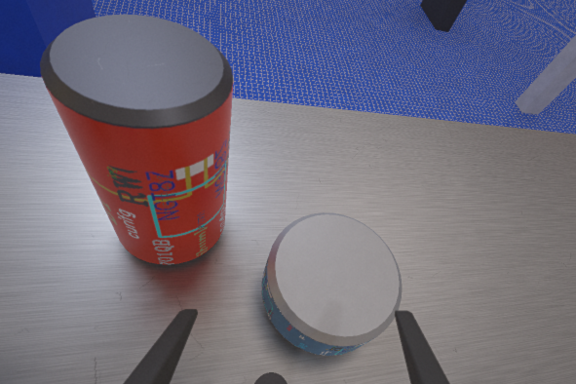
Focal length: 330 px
I need to know whether the can near <330, 284> is less than 1 inch from the hand's fingertips. (yes/no) Answer: no
Could you work out how far sideways the hand needs to shift to line up with the can near <147, 129>? Report lengths in inches. Just the number. Positive means right. Answer: -1.9
Which way is the surface at <361, 176> from the hand, and how far along each of the hand's axes? Report lengths in inches. Just the number. Count right and up and forward as positive. Answer: [1.8, 0.0, 6.7]
